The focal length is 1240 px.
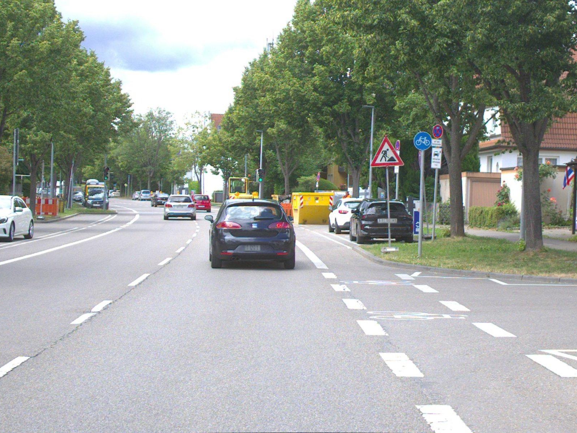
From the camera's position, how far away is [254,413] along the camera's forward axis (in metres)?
8.66

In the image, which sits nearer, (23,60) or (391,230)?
(391,230)

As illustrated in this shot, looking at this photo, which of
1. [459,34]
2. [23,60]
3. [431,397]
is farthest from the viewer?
[23,60]

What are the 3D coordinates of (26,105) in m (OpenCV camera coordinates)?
(-10.82, -4.56, 51.01)

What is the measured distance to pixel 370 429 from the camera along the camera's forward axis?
815cm

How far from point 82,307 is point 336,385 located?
23.6 feet

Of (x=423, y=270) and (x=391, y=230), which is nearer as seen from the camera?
(x=423, y=270)

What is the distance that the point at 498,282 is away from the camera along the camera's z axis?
2275cm

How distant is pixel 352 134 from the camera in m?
67.3

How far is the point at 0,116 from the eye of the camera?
47.2m

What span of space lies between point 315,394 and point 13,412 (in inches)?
90.7

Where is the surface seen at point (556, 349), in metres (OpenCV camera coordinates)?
(2.73, 1.35, 12.59)

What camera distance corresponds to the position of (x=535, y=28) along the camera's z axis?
80.1ft

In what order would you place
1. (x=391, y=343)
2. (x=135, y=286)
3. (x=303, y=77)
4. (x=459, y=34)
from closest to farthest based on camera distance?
(x=391, y=343)
(x=135, y=286)
(x=459, y=34)
(x=303, y=77)

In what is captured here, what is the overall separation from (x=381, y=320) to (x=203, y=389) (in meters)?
5.76

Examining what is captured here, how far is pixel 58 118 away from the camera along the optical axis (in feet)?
206

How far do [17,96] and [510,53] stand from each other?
2740cm

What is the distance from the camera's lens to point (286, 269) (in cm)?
2521

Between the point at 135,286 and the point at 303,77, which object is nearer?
the point at 135,286

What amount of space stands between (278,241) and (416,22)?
5.23 metres

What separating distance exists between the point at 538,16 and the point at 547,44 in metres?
0.68

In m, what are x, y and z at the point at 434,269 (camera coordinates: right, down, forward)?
(3.01, 1.09, 25.39)

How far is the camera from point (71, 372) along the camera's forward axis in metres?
10.5
